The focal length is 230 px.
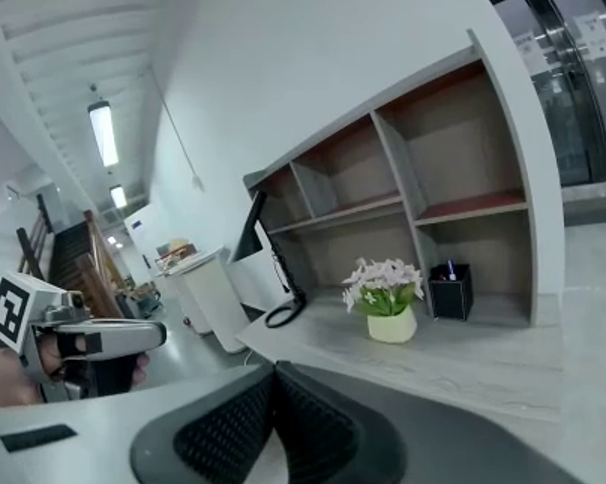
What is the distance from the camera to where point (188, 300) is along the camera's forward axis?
183.3 centimetres

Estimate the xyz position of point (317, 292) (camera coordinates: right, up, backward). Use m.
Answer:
(0.068, -0.235, -1.030)

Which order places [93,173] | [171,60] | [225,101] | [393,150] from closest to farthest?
[393,150] < [225,101] < [171,60] < [93,173]

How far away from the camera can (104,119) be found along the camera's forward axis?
144.1 cm

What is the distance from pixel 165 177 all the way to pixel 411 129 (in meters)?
2.730

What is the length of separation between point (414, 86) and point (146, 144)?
10.981 feet

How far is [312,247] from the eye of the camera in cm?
103.1

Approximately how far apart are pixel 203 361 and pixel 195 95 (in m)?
2.029

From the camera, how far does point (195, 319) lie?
1.947m

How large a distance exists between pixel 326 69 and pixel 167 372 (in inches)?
93.42

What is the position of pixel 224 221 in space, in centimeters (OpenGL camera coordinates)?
(-61.5, 17.0, -170.8)

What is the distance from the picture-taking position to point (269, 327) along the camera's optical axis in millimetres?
869

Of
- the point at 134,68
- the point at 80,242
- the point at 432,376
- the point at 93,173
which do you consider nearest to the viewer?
the point at 432,376

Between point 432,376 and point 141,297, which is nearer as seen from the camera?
point 432,376

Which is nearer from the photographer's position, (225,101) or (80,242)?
(225,101)

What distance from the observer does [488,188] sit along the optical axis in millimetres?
476

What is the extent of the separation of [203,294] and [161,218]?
3.078 m

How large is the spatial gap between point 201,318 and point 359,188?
189.3 cm

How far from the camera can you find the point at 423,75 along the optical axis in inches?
15.68

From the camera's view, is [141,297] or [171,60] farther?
[141,297]

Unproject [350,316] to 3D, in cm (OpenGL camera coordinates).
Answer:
(16.4, -25.4, -74.4)

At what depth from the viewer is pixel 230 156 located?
1.272 meters

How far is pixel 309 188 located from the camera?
0.745 meters
